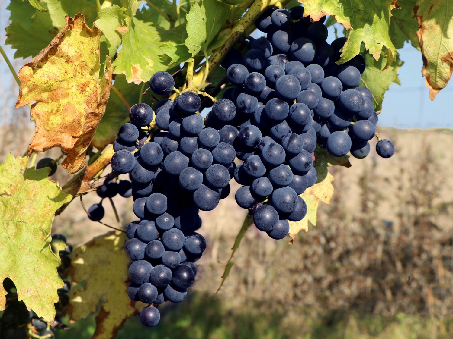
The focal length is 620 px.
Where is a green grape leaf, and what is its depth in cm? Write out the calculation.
Position in the image: (318, 189)
Opposite edges: (291, 243), (332, 156)
Span in the image = √((332 - 291)² + (243 - 156)²) = 96 px
Physical span ≈ 6.4 cm
Depth = focal length × physical span / span in the image = 620 × 6.4 / 96 = 41.3 cm
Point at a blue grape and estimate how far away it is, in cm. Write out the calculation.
Position in the image: (265, 218)
Opposite edges: (264, 231), (267, 205)
Span in the image = √((267 - 264)² + (231 - 205)²) = 26 px
Physical span ≈ 1.5 cm
Depth = focal length × physical span / span in the image = 620 × 1.5 / 26 = 35.8 cm
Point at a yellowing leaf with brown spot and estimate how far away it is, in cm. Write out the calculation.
Position in the image: (66, 92)
Opposite edges: (62, 165), (77, 14)
Span in the image = √((77 - 62)² + (165 - 14)²) = 152 px
Physical span ≈ 8.9 cm
Depth = focal length × physical span / span in the image = 620 × 8.9 / 152 = 36.3 cm
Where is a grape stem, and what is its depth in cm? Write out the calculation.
Position in the image: (98, 220)
Opposite edges: (80, 203), (124, 233)
Span in the image = √((124 - 80)² + (233 - 203)²) = 53 px
Physical span ≈ 3.7 cm
Depth = focal length × physical span / span in the image = 620 × 3.7 / 53 = 43.3 cm
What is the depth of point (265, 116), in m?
0.36
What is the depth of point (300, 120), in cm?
35.5
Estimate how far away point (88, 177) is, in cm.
39.7
